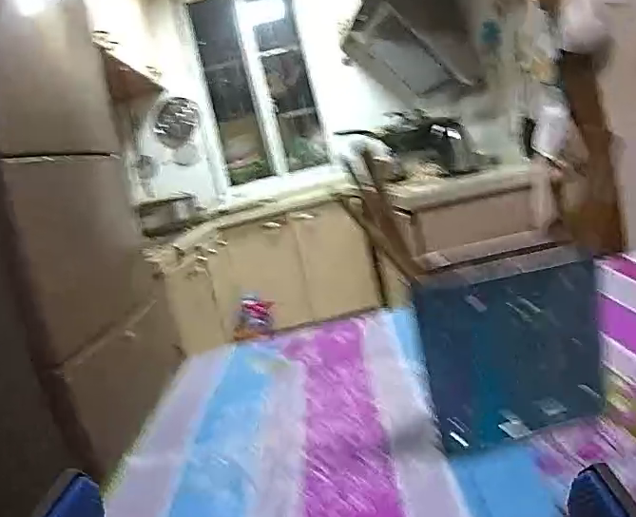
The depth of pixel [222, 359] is 81 cm.
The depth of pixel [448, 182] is 204 cm.
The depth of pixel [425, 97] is 298 cm.
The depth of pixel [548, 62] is 159 cm.
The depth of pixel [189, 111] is 357 cm.
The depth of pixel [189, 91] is 361 cm.
